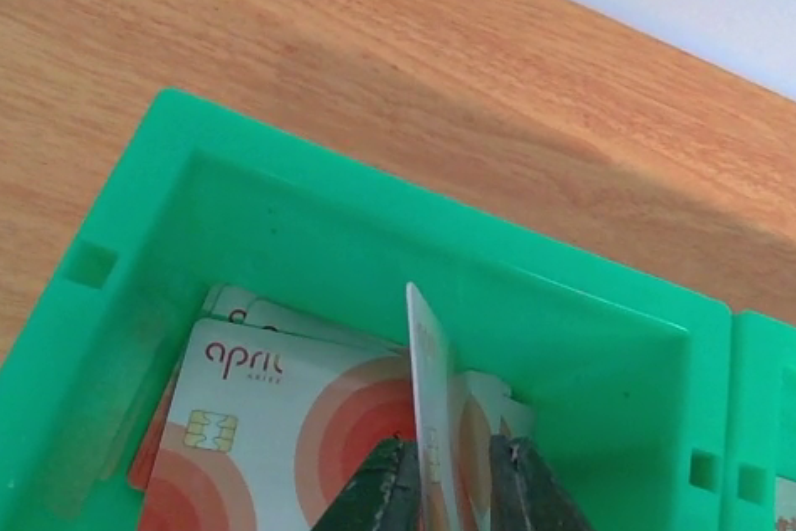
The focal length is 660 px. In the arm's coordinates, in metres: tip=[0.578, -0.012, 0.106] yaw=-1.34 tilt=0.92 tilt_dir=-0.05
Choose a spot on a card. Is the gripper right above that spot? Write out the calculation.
Card: at (276, 419)
Where the gripper would land: (343, 500)
Gap right in the image ≈ -0.020 m
Gap up in the image ≈ 0.018 m
Image right, in the arm's axes = (cos(yaw), sin(yaw)) = (cos(-1.34), sin(-1.34)) = (0.229, -0.973)
Image up, in the arm's axes = (-sin(yaw), cos(yaw)) = (0.973, 0.229)
Move = gap right × image right + gap up × image up = -0.020 × (0.229, -0.973) + 0.018 × (0.973, 0.229) = (0.013, 0.024) m
New position = tip + move = (0.578, -0.012) + (0.013, 0.024) = (0.591, 0.012) m
Length of the move = √(0.013² + 0.024²) = 0.027 m
Lined up (within 0.02 m)? 0.027 ≥ 0.02, so no
